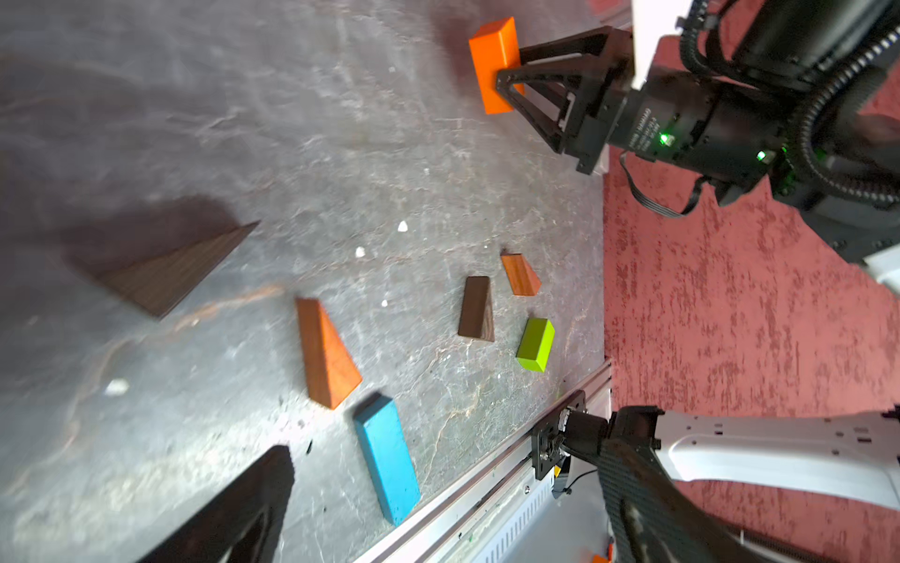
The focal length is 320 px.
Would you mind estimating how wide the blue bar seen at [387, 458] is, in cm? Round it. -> 3 centimetres
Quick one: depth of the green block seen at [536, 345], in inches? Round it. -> 16 inches
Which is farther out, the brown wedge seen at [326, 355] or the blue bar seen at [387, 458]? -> The blue bar
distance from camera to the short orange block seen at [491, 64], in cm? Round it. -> 27 centimetres
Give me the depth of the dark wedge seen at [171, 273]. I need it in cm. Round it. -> 13 centimetres
